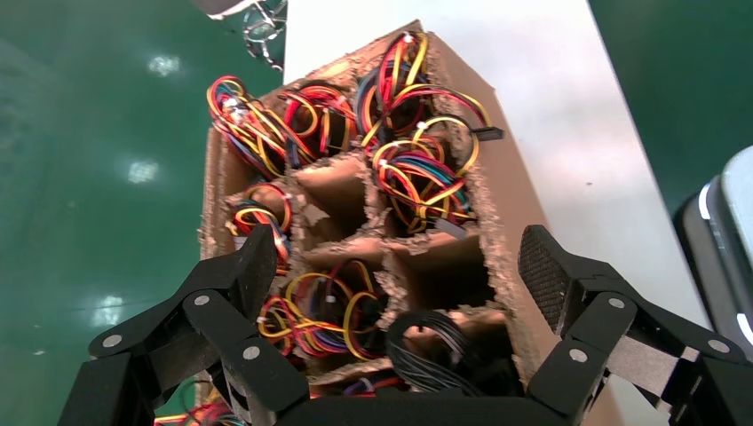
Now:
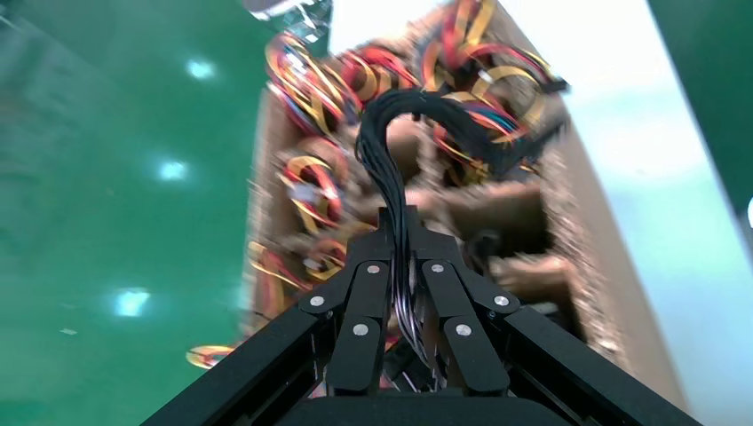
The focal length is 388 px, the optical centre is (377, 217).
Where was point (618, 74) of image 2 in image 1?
[564, 81]
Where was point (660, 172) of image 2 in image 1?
[605, 181]
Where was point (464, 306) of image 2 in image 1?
on the gripper
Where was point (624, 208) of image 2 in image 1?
[572, 218]
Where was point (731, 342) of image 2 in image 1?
hidden
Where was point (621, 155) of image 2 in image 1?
[568, 165]
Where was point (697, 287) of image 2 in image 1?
hidden
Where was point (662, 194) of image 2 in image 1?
[608, 203]
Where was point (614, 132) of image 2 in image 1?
[562, 141]
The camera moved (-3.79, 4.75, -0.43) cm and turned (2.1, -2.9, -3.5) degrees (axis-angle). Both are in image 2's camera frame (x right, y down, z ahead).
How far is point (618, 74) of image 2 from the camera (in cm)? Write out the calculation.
Match in image 1: (564, 81)
Lens distortion: small
Corrected for the turn = (564, 81) rotated by (-2.1, 2.9, 3.5) degrees = (594, 106)
Parallax in y = 106 - 74 = 32 px
Pixels from centre = 106 - 217 = -111 px
Depth = (focal length * move down - pixels from centre * move ahead) / parallax = (388 * 4.75 - (-111) * (-0.43)) / 32 = (1843 - 47.73) / 32 = 1795.27 / 32 = 56.1 cm
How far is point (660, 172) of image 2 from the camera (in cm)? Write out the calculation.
Match in image 1: (605, 181)
Lens distortion: small
Corrected for the turn = (605, 181) rotated by (-2.1, 2.9, 3.5) degrees = (633, 209)
Parallax in y = 209 - 172 = 37 px
Pixels from centre = 209 - 217 = -8 px
Depth = (focal length * move down - pixels from centre * move ahead) / parallax = (388 * 4.75 - (-8) * (-0.43)) / 37 = (1843 - 3.44) / 37 = 1839.56 / 37 = 49.7 cm
